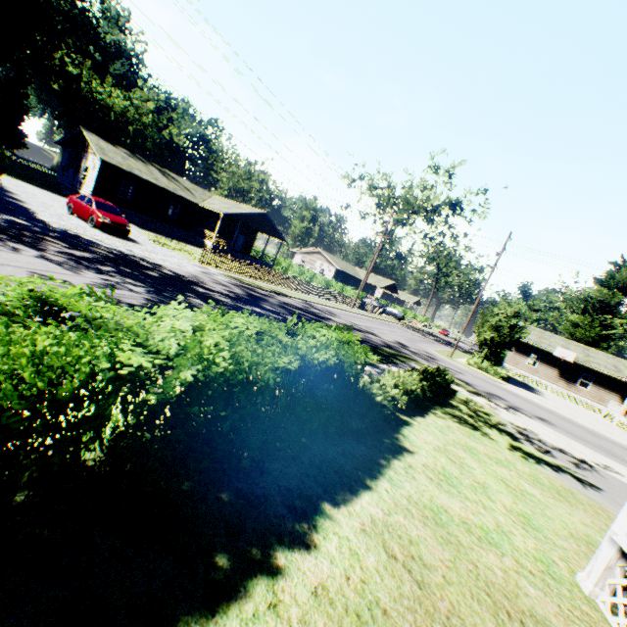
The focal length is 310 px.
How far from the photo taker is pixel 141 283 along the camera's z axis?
10.8 m

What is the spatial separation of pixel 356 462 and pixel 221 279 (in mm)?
15595

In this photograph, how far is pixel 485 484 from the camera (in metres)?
6.54

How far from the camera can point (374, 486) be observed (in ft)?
16.1

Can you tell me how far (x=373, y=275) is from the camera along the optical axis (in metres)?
68.9

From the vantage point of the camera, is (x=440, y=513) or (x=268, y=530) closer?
(x=268, y=530)

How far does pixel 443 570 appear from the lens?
380 centimetres

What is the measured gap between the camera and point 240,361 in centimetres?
329

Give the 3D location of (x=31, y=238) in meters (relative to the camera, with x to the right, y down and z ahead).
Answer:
(-9.60, -2.55, 10.68)

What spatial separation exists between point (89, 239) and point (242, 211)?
22642 mm

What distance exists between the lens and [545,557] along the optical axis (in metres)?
4.89

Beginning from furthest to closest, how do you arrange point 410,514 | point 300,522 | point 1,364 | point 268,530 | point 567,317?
point 567,317 → point 410,514 → point 300,522 → point 268,530 → point 1,364

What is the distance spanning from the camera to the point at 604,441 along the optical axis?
1833 cm

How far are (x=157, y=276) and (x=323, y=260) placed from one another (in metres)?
48.2

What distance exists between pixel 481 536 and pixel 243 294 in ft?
47.5

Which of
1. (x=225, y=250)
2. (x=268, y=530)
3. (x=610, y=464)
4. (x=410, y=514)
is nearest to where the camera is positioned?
(x=268, y=530)

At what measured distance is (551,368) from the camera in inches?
1406

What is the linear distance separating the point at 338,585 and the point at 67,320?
3.54 m

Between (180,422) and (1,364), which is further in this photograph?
(180,422)

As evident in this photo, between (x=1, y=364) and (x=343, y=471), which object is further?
(x=343, y=471)

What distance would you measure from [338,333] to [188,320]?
348 centimetres

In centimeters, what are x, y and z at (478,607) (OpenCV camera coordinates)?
(183, 327, 348)

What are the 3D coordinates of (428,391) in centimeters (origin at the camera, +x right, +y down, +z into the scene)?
(403, 273, 1098)
